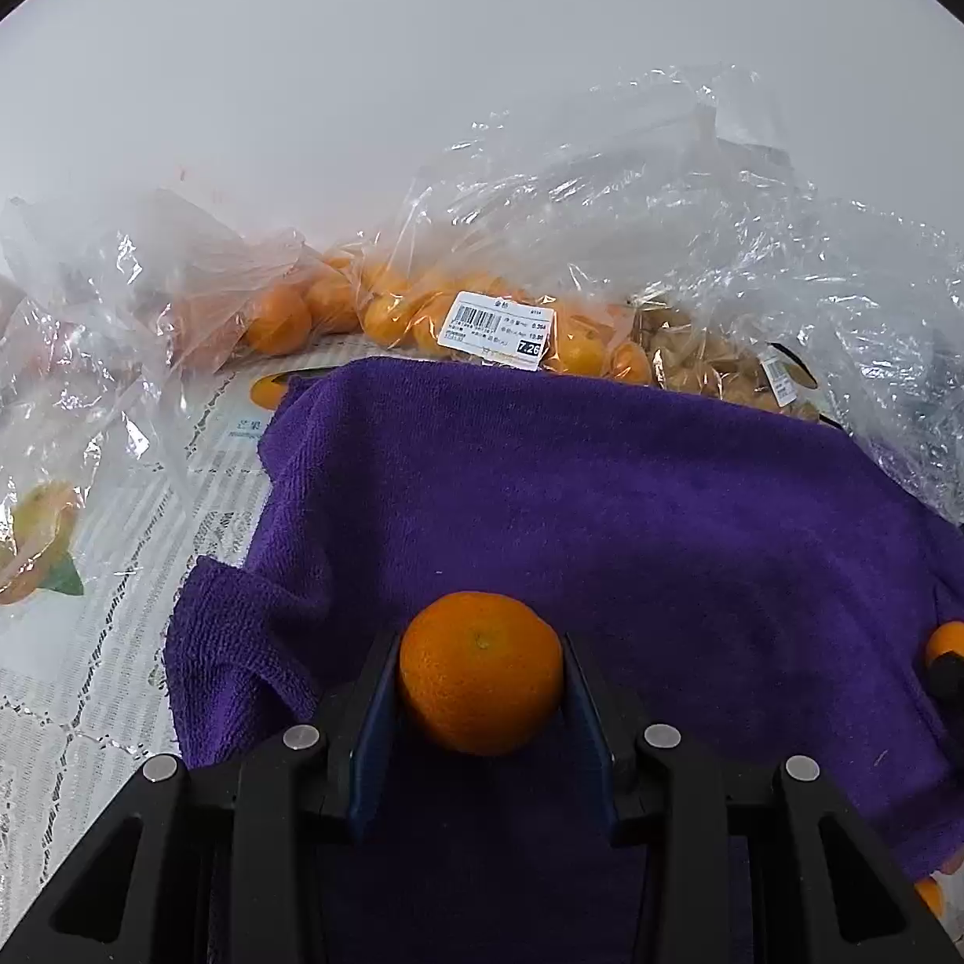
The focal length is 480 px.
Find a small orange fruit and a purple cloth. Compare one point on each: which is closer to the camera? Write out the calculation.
Small orange fruit: pixel (480, 662), depth ≈ 9.9 cm
Purple cloth: pixel (746, 571), depth ≈ 17.6 cm
Compare the depths: 9.9 < 17.6
Answer: small orange fruit
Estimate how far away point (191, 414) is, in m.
0.20
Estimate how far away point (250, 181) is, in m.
0.25
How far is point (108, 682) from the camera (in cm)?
11.5
